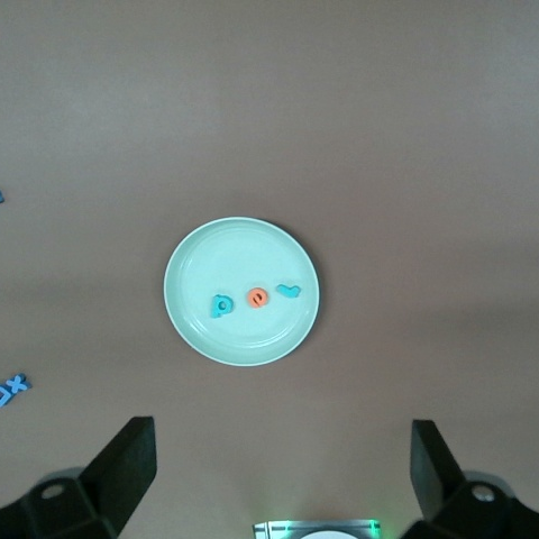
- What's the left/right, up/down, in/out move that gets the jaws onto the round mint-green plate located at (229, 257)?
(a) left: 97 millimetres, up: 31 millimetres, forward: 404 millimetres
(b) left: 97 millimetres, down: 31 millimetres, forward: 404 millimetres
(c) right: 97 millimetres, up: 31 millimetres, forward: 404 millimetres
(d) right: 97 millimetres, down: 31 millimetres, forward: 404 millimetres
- (a)
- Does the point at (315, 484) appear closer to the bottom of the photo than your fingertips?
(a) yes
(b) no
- (a)
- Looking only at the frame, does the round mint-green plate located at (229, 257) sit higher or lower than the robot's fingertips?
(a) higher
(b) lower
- (a)
